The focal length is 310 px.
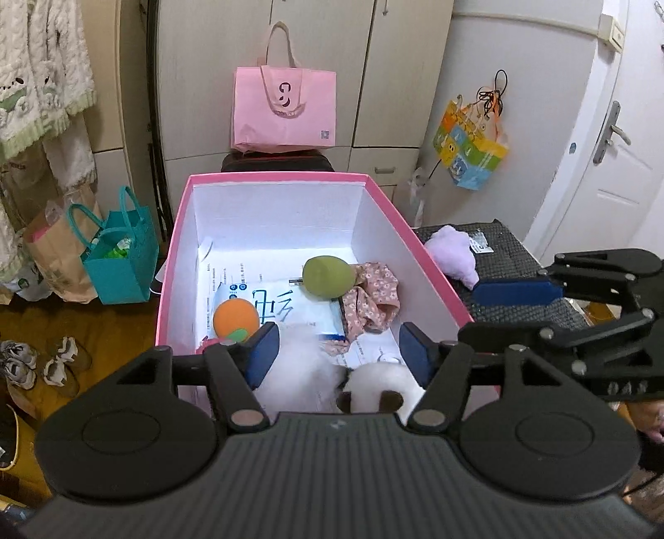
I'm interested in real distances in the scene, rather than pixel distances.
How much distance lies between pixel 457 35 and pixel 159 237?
1.51 metres

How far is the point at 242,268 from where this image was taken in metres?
0.35

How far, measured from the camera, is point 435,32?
0.93 meters

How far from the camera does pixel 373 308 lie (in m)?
0.29

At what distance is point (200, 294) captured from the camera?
12.24 inches

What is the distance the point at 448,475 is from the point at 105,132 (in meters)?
1.25

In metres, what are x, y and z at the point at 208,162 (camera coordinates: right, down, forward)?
(-0.439, -0.325, 0.974)

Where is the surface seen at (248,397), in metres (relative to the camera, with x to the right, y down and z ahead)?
(-0.021, 0.034, 0.067)

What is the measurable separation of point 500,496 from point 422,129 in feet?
4.50

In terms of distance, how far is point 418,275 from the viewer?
0.26 metres

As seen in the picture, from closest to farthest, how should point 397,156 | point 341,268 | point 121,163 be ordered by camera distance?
point 341,268, point 121,163, point 397,156

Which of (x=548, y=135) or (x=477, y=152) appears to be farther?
(x=477, y=152)

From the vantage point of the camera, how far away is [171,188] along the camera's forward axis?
3.198ft

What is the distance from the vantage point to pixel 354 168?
1.23m

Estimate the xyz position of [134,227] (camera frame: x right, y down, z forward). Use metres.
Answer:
(-0.695, -0.102, 0.908)

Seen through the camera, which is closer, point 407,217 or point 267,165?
point 267,165

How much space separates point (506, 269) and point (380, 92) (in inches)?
34.95

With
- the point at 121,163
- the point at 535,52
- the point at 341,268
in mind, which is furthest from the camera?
the point at 121,163

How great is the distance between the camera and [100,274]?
2.376ft

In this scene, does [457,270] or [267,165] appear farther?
[267,165]

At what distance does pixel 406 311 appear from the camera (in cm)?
28.2

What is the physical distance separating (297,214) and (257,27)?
30.70 inches

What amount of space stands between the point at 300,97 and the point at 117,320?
103.1cm
